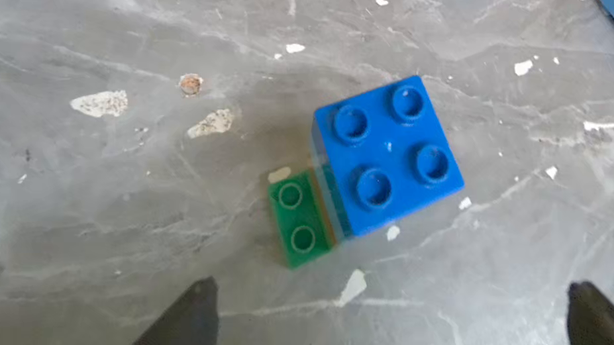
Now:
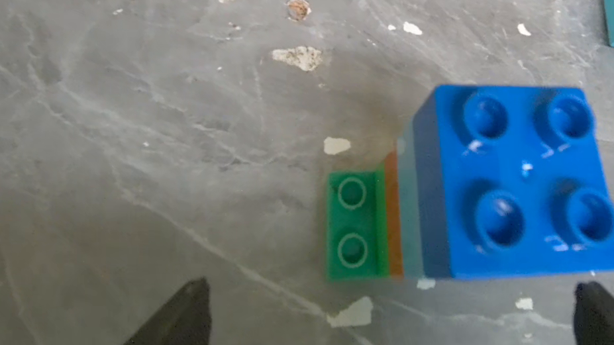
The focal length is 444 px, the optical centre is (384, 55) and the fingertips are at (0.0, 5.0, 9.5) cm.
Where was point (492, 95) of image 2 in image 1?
[352, 105]
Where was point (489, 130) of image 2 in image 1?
[357, 130]
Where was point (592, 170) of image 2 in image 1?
[431, 129]
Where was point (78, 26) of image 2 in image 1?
out of view
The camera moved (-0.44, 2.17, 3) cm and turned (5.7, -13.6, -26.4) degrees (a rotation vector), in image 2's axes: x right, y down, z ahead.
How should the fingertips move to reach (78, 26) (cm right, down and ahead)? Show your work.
In image 1: out of view, so can't triangulate
Depth ≈ 17.3 cm
Right of the camera = (x - centre x) * depth / focal length = (78 - 384) * 17.3 / 444 = -11.9 cm
Down from the camera = (y - centre y) * depth / focal length = (26 - 55) * 17.3 / 444 = -1.1 cm
From the fingertips = (right, down, depth) - fingertips = (-11.9, -1.1, 17.3) - (0.0, 5.0, 9.5) = (-11.9, -6.1, 7.8) cm
Would closing now pinch that exact spot? no
